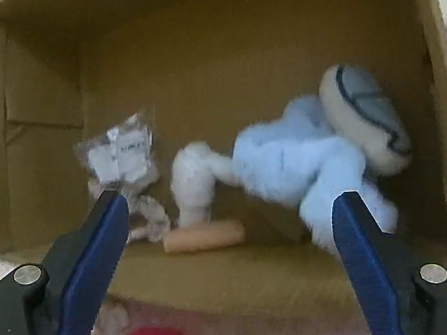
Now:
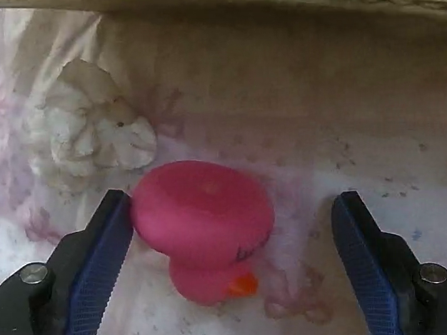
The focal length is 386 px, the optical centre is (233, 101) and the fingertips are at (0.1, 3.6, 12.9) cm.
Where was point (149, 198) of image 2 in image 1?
out of view
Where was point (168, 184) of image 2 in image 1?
out of view
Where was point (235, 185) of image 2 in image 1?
out of view
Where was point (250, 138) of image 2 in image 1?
[173, 320]
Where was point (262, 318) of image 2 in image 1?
out of view
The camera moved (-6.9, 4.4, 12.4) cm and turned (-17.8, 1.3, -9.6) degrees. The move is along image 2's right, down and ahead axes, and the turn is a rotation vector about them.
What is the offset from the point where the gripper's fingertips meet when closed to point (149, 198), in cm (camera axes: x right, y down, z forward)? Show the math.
In image 1: out of view, so can't triangulate
Estimated depth ≈ 11.0 cm
Right of the camera ≈ -2.5 cm
Down from the camera ≈ 2.9 cm
From the fingertips = (right, down, depth) - fingertips = (-2.5, 2.9, 11.0) - (0.1, 3.6, 12.9) = (-2.6, -0.7, -1.9) cm
Between the fingers? maybe
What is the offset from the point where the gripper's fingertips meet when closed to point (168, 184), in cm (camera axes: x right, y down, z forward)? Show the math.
In image 1: out of view, so can't triangulate
Estimated depth ≈ 11.4 cm
Right of the camera = (x - centre x) × depth / focal length = (168 - 233) × 11.4 / 386 = -1.9 cm
Down from the camera = (y - centre y) × depth / focal length = (184 - 101) × 11.4 / 386 = 2.5 cm
From the fingertips = (right, down, depth) - fingertips = (-1.9, 2.5, 11.4) - (0.1, 3.6, 12.9) = (-2.0, -1.1, -1.5) cm
Between the fingers? maybe
